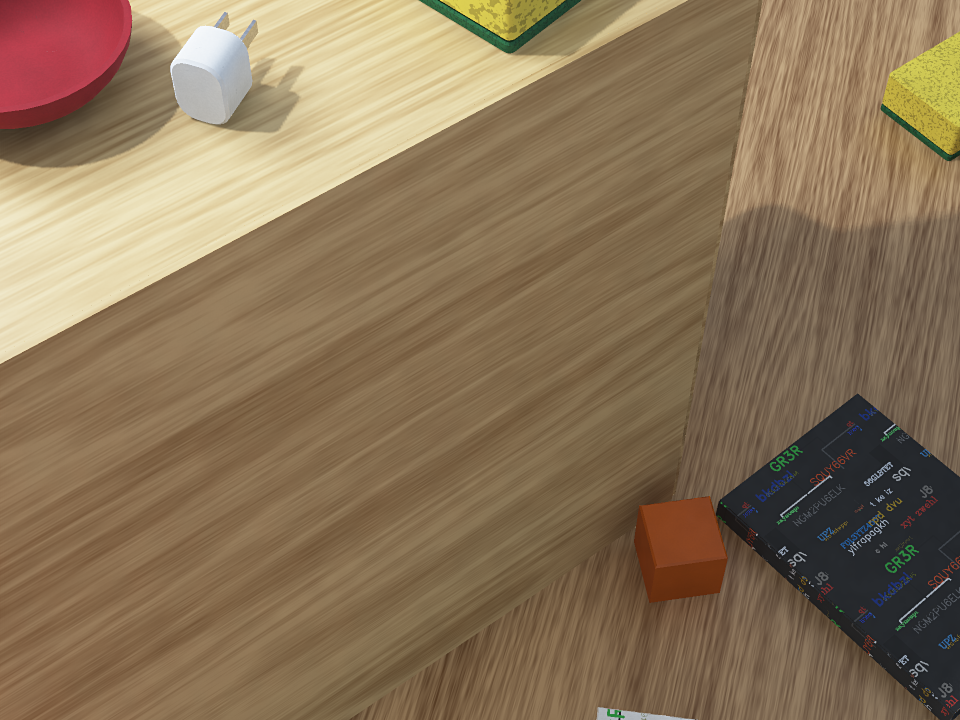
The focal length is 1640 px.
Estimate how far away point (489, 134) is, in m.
0.669
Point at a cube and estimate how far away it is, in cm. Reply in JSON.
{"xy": [680, 549], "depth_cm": 98.7}
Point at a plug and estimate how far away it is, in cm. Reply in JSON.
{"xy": [213, 71], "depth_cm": 62.5}
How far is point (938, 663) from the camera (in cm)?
97.1
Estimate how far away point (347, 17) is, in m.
0.688
